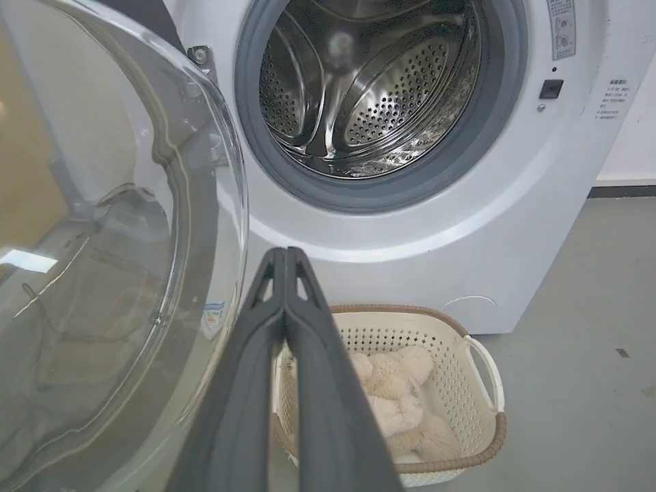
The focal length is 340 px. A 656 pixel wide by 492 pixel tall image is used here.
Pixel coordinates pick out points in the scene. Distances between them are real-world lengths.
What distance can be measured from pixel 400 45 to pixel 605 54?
0.417 meters

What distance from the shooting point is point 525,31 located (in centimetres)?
36.9

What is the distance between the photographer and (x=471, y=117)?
1.499ft

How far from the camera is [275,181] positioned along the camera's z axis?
0.465 m

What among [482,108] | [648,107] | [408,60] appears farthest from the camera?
[648,107]

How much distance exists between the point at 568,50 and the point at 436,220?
25.3 centimetres

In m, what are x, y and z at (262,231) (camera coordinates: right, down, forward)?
(-0.101, -0.021, 0.505)

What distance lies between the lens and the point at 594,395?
631mm

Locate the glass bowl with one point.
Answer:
(117, 273)

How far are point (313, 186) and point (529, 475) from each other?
1.791ft

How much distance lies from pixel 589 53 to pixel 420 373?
0.487 m

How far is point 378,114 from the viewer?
2.590 ft

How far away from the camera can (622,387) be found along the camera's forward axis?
0.643 m

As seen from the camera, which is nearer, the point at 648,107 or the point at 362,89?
the point at 362,89

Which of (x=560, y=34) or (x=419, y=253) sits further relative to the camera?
(x=419, y=253)

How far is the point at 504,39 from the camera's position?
373 millimetres

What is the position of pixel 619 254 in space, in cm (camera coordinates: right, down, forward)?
(76.4, 2.2, 92.7)

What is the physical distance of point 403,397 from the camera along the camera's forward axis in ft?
1.555
